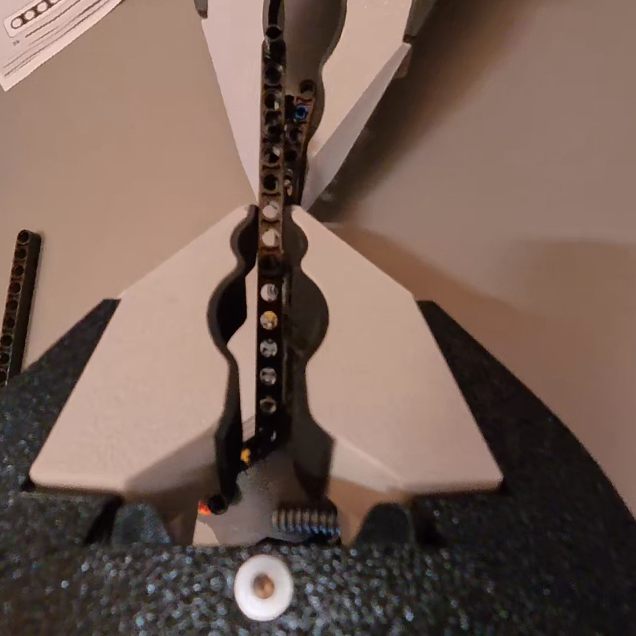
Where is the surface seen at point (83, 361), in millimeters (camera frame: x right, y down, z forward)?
(-41, 7, 80)

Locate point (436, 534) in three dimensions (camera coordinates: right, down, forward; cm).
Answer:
(1.4, 2.6, 6.5)

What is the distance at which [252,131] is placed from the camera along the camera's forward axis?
0.494ft

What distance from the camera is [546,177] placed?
0.196 meters

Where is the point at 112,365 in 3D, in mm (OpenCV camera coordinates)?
(-36, 8, 80)

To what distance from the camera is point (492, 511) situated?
67 millimetres

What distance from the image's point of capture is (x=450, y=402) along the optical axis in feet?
0.264

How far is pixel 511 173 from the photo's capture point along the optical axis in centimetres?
19.8

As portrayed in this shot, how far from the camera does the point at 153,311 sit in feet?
0.299

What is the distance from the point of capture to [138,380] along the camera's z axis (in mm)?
78

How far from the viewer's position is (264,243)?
5.35 inches

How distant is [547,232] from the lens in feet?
0.641
